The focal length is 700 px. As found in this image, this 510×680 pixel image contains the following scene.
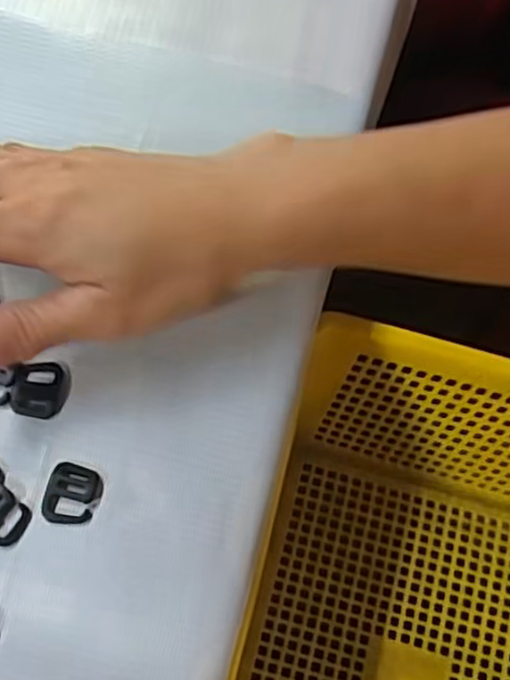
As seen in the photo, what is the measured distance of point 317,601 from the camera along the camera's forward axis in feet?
1.268

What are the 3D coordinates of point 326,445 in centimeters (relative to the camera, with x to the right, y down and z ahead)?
(4.2, 6.7, 43.2)

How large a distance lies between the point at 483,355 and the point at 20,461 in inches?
9.14

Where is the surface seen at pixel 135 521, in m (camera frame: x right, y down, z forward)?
(-0.044, 0.067, 0.246)

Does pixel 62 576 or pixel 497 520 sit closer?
pixel 62 576

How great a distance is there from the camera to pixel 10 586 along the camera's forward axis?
0.227 m

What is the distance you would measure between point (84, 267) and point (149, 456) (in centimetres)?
7.3

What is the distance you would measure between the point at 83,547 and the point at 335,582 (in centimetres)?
20.1

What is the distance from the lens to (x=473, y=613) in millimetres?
401

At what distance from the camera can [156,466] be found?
0.258 metres

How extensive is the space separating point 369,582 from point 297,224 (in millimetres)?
232

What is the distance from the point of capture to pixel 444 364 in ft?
1.215

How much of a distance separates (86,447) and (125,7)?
0.731 ft

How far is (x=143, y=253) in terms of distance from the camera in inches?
9.41

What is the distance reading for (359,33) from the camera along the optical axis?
376 mm

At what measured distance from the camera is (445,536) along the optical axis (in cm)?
42.3

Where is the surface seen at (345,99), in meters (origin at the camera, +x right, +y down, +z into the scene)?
(0.036, -0.101, 0.356)

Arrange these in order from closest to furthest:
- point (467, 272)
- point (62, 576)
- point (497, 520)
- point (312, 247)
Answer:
1. point (62, 576)
2. point (312, 247)
3. point (467, 272)
4. point (497, 520)

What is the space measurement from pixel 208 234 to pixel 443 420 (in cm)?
20.7

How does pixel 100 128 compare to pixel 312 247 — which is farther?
pixel 100 128

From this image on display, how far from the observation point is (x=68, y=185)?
0.794 feet

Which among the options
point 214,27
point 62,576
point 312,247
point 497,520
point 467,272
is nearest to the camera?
point 62,576

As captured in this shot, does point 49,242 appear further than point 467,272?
No
